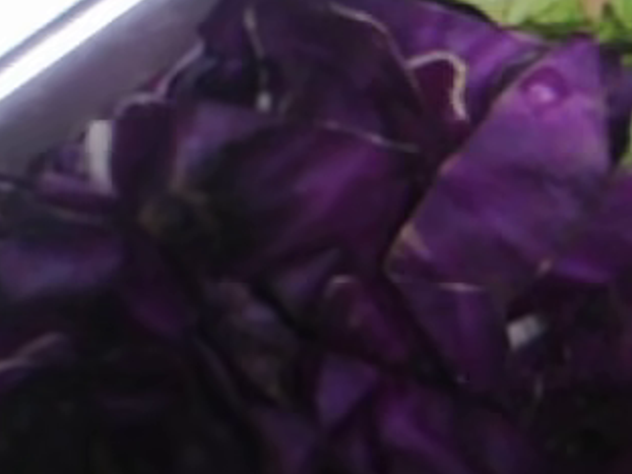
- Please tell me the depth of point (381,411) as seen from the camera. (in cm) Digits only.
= 13
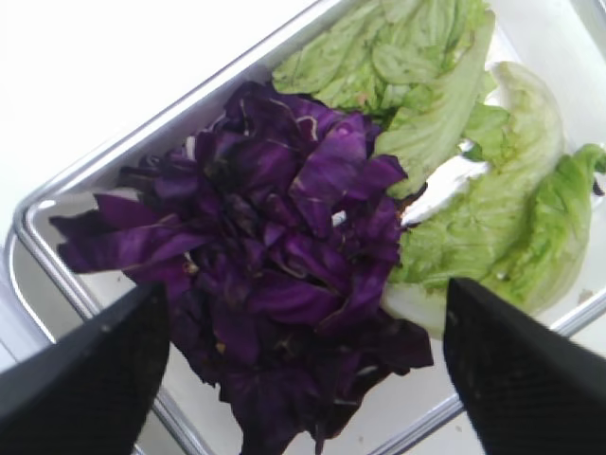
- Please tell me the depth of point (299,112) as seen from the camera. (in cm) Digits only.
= 17
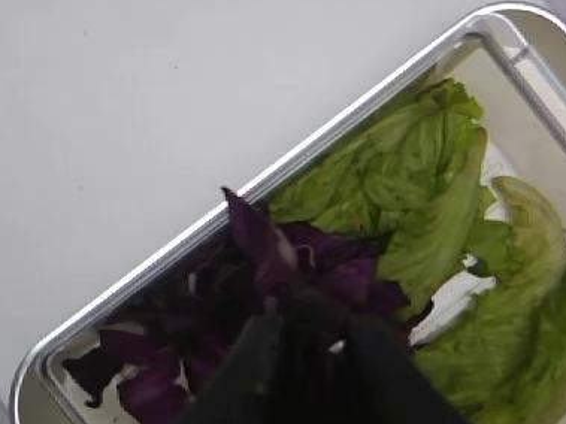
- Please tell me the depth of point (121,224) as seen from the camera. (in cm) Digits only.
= 29
